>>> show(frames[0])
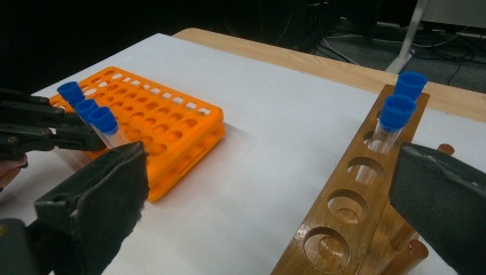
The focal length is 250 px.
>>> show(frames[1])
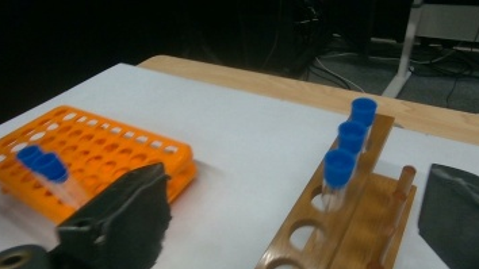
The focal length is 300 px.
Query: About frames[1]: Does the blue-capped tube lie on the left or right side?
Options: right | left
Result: right
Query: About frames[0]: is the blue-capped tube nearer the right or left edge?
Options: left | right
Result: left
